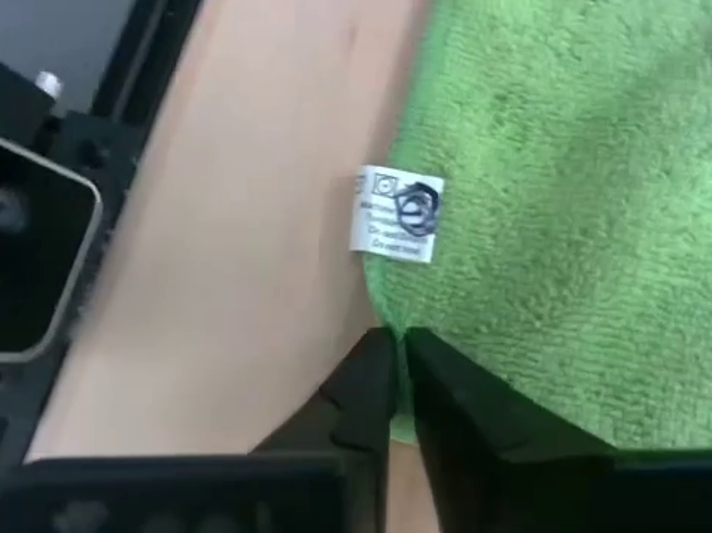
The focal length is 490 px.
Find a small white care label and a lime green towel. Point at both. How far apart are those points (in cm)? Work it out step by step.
Small white care label: pixel (398, 200), depth ~ 10.4 cm
Lime green towel: pixel (623, 124), depth ~ 10.3 cm
Offset in the image plane ~ 5.1 cm
Depth offset = 10.4 - 10.3 = 0.1 cm
Distance = sqrt(offset in the image plane**2 + depth offset**2) = sqrt(5.1**2 + 0.1**2) = 5.1 cm
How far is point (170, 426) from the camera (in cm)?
10.5
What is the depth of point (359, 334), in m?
0.103
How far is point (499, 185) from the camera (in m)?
0.104
